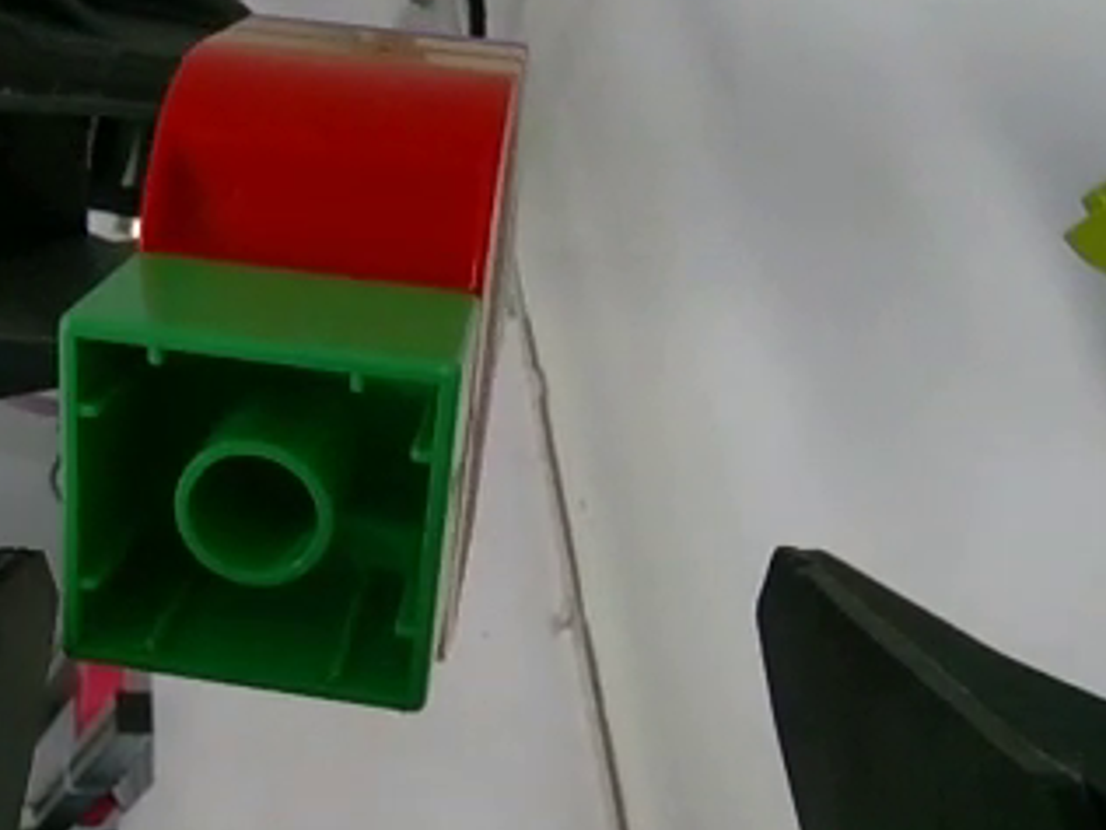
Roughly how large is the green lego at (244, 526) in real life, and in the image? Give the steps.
Physical size: about 3.5 cm
Edge pixels: (225, 680), (277, 273)
Size in pixels = sqrt((277 - 225)^2 + (680 - 273)^2) = 410 px
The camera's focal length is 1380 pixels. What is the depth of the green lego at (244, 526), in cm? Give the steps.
Distance = focal length * physical size / size in pixels = 1380 * 3.5 / 410 = 11.8 cm
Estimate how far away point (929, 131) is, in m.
0.36
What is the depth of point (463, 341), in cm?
11.2
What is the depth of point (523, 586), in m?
0.51
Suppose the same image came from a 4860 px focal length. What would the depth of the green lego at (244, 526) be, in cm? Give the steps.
Distance = focal length * physical size / size in pixels = 4860 * 3.5 / 410 = 41.5 cm
